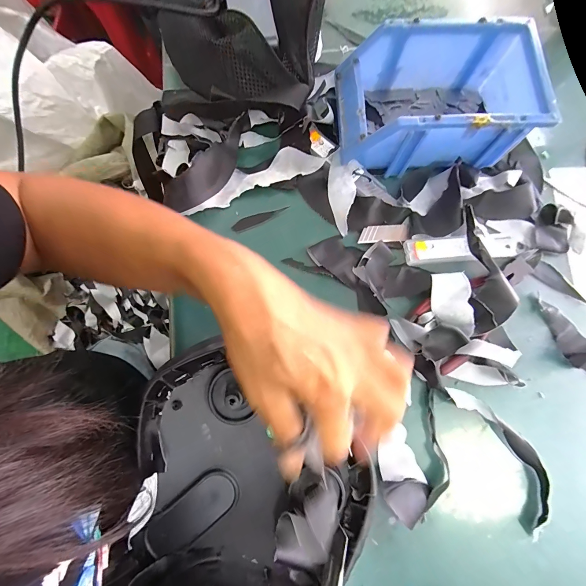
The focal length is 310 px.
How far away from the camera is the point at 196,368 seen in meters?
0.224

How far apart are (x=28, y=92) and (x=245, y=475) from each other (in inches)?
34.19

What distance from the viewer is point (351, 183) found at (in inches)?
12.67

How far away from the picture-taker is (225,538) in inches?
8.68

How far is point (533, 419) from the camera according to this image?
0.966 ft

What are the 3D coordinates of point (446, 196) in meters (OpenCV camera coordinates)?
(0.158, -0.101, 0.329)

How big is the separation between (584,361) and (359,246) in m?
0.227

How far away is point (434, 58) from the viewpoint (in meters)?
0.330

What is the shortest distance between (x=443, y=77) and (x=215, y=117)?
25.8cm

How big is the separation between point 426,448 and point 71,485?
26.6 cm

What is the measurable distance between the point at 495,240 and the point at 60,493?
388mm

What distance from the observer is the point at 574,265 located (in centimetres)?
33.0

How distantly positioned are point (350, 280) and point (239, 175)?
0.537 ft

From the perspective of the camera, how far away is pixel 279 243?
1.048 feet

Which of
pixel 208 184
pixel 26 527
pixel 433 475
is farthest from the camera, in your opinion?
pixel 208 184

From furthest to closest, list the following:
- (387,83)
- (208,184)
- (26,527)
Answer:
(387,83) → (208,184) → (26,527)

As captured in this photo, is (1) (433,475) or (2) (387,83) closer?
(1) (433,475)

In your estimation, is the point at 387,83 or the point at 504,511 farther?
the point at 387,83

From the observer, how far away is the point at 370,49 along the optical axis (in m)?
0.315

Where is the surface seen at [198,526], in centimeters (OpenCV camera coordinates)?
(-6.8, 16.7, 21.9)

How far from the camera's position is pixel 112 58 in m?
0.681

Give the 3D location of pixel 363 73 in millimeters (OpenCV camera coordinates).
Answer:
(75, -237, 335)

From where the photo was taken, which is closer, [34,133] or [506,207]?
[506,207]
